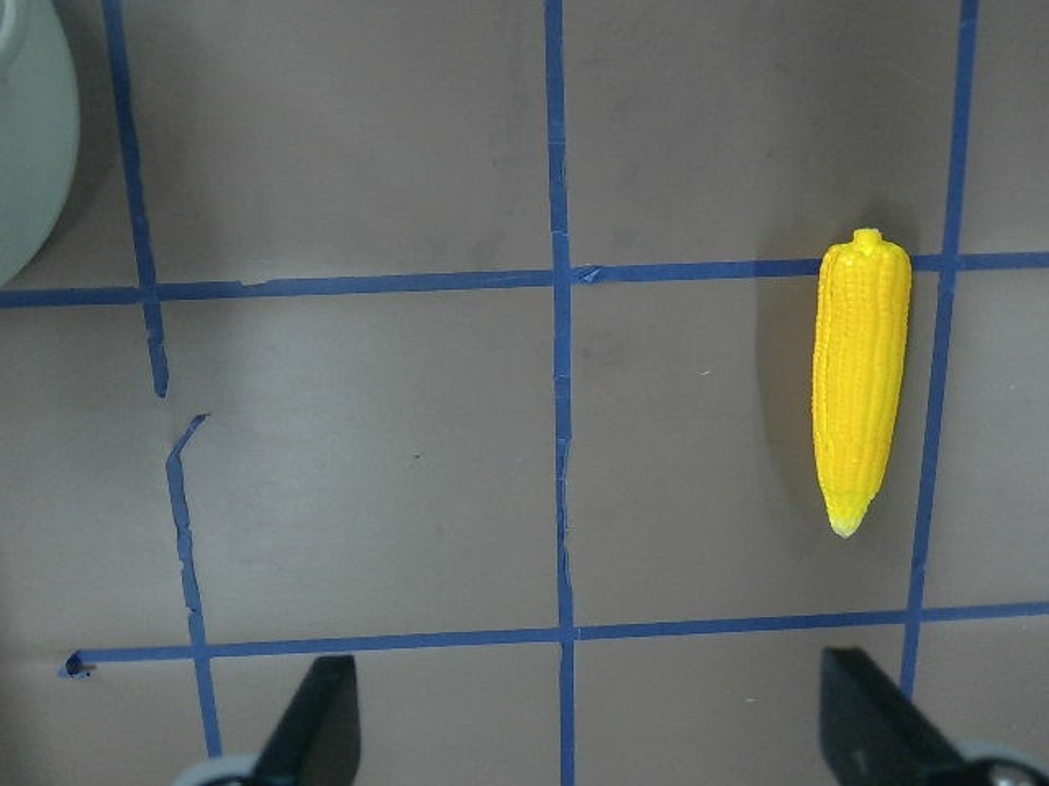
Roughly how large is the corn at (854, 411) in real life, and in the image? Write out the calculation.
Actual size ~ 18.8 cm
Edge pixels: (844, 536), (869, 229)
Size in pixels = sqrt((869 - 844)**2 + (536 - 229)**2) = 308 px
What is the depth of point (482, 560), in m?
0.500
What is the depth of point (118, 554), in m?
0.489
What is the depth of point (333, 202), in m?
0.442
